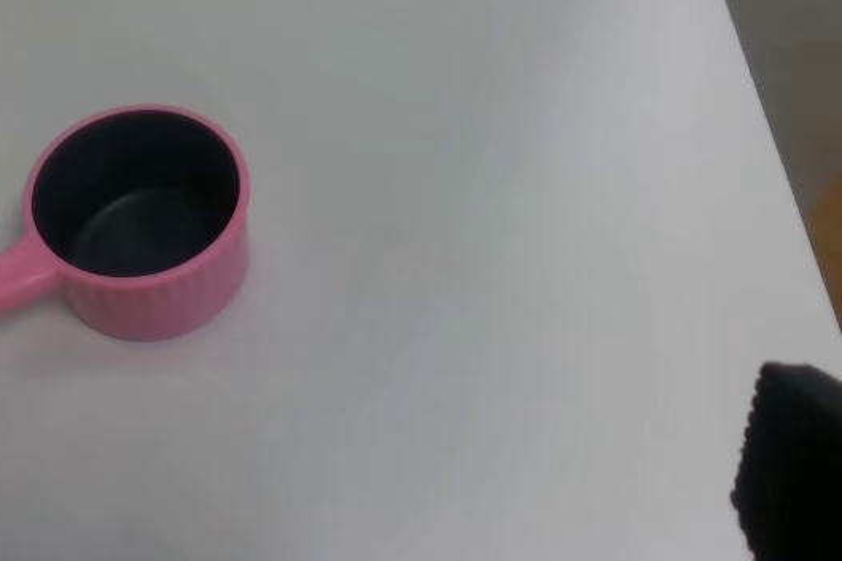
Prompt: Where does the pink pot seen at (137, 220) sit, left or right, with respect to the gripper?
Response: Left!

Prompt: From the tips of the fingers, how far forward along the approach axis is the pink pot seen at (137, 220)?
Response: The pink pot seen at (137, 220): 28.9 centimetres.

